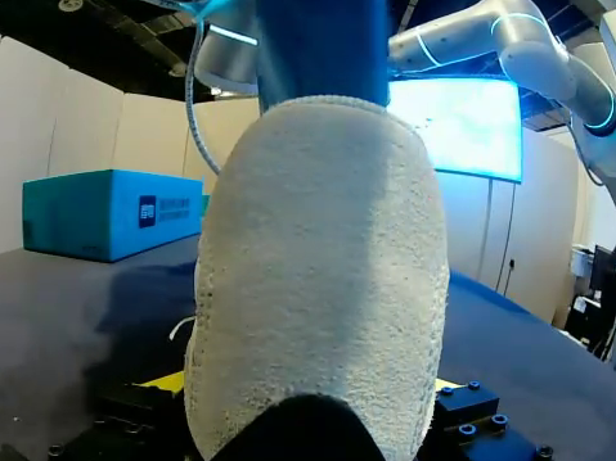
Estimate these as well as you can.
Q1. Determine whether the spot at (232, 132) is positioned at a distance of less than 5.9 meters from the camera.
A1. yes

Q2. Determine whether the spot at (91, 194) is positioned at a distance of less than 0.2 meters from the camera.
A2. no

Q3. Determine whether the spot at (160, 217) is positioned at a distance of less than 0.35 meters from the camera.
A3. no

